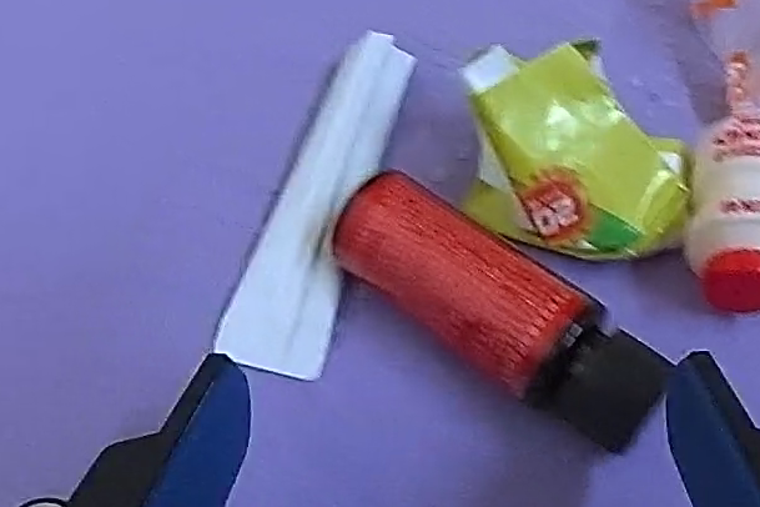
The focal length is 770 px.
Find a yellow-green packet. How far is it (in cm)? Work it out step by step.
Pixel: (572, 176)
Edge pixels: (577, 43), (577, 256)
Apparent size = 256 - 43 = 213 px
True size ≈ 4.3 cm
Distance from the camera = focal length * true size / apparent size = 770 * 4.3 / 213 = 15.5 cm
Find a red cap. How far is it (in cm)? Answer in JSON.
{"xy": [739, 284], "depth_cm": 14.2}
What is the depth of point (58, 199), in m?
0.18
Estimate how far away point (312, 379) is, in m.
0.15
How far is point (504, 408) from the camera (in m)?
0.14
